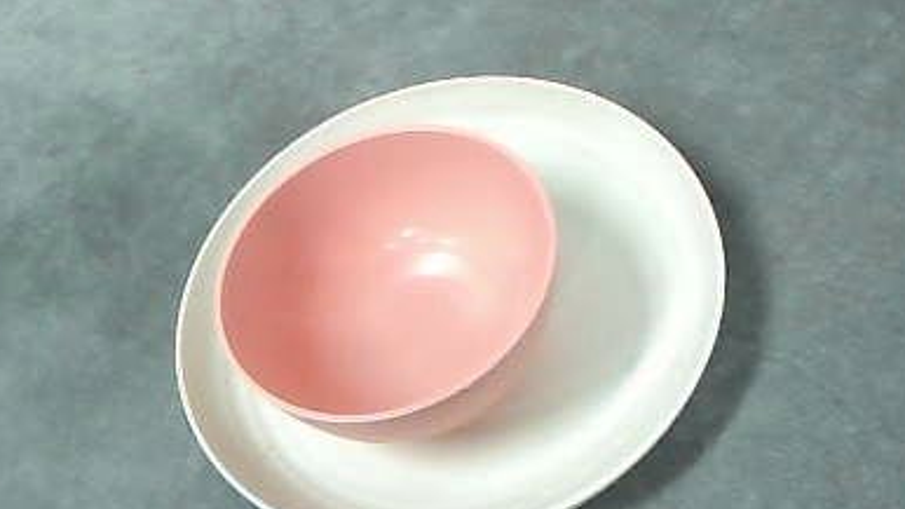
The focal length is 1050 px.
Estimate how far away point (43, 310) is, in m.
0.48
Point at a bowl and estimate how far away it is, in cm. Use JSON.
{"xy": [385, 277], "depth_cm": 40.8}
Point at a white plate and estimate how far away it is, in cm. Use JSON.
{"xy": [631, 320], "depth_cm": 37.0}
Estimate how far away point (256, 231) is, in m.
0.39
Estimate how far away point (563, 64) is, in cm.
45.3
